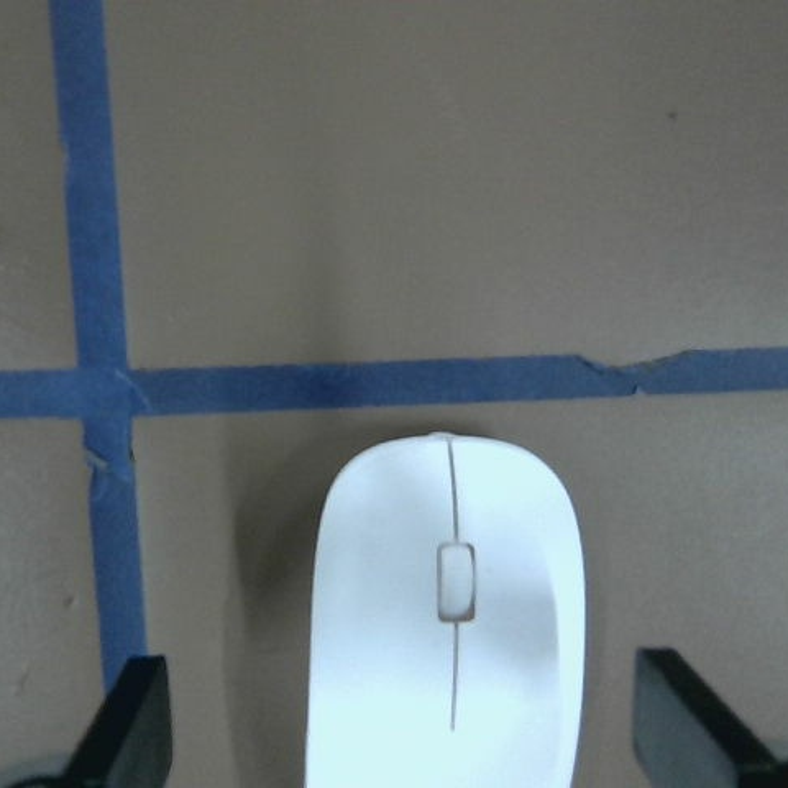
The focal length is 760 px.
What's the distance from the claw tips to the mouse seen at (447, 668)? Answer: 1.2 centimeters
